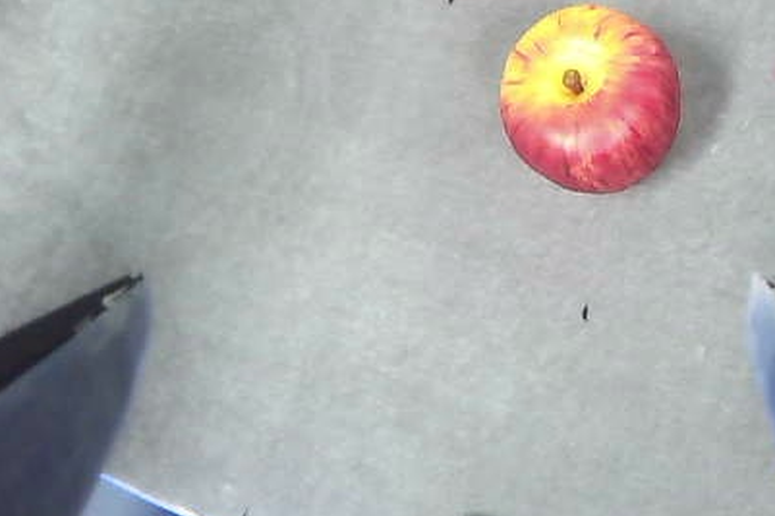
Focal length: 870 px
What's the spacing between the jaw tips and the apple at (590, 80)?
8.2 inches
